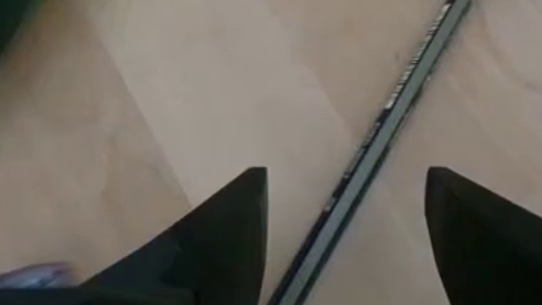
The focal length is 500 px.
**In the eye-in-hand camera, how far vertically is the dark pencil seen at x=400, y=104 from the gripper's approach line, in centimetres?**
0.5 up

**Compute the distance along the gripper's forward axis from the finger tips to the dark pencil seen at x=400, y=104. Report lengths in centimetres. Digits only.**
3.5

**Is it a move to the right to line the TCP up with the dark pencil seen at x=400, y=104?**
yep

